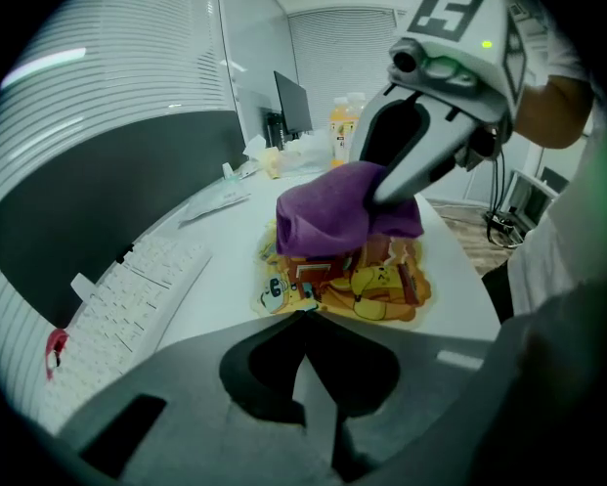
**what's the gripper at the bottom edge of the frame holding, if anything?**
Nothing that I can see, its black fingers look empty.

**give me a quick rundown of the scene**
A white desk in an office, with a second gripper reaching in from the right over a colourful cartoon-patterned item. Office gear and some bottles sit further back, near window blinds. Part of a person in a light top is visible on the right.

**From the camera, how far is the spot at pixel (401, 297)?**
Around 11.0 centimetres.

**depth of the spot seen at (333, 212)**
It's about 9.4 centimetres away.

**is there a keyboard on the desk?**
Yes, there's a white keyboard on the left side of the desk.

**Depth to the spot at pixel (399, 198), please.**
Its depth is about 10.0 centimetres.

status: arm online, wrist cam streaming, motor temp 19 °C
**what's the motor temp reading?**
19 °C

